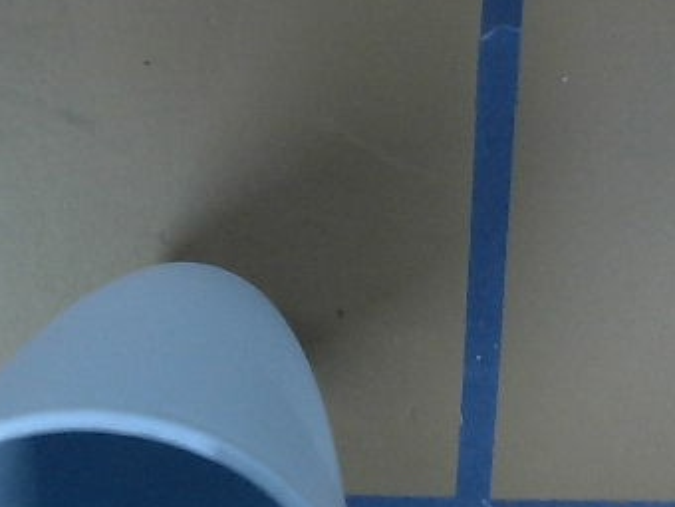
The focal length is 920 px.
Question: Find the distance between the spot at (364, 114) and the camera. I need it in cm.
Answer: Roughly 23.5 cm from the viewpoint.

Question: What distance separates the spot at (22, 28) from the camera? I need it in cm.
Answer: Roughly 22.5 cm.

Question: Of the spot at (322, 26) and the spot at (574, 440), which sits deeper in the scene?
Answer: The spot at (574, 440) sits farther back.

Question: Between the spot at (656, 16) and the spot at (364, 114), what's the distance? I need it in cm.
Answer: Close to 7.4 cm.

Question: Is the spot at (656, 16) less than 50 cm from the camera?
Answer: Yep

Question: Give me the depth of the spot at (606, 14). I need it in cm.
Answer: That's 23.0 cm.

